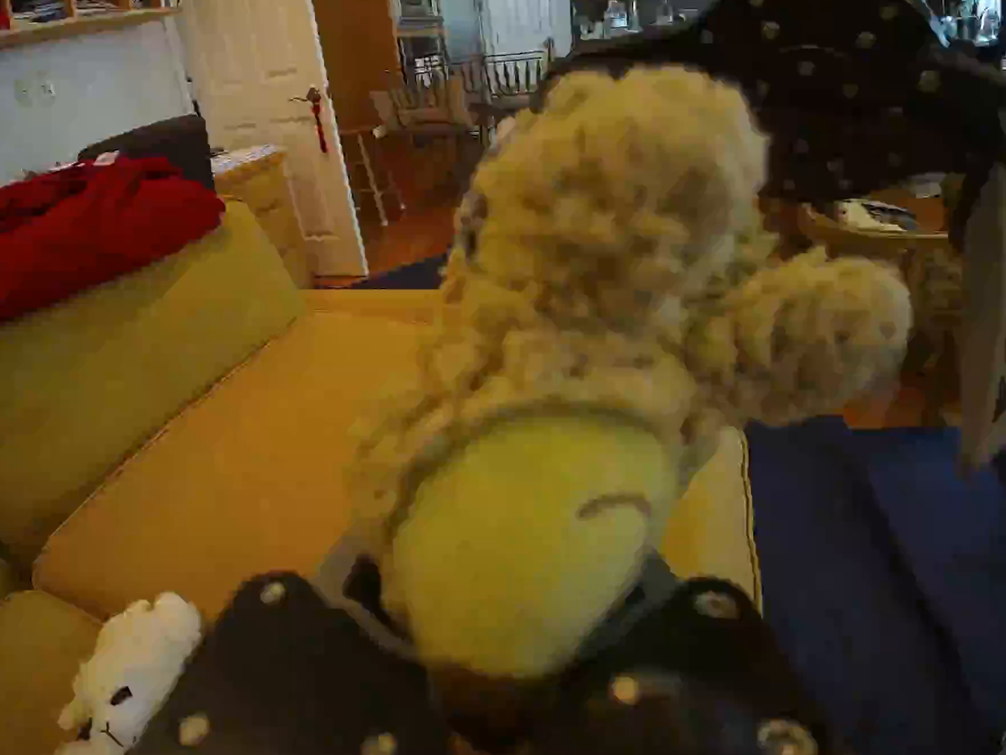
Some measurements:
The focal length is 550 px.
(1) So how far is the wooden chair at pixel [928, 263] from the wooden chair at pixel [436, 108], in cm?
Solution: 278.5
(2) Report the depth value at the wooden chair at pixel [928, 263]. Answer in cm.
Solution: 114.9
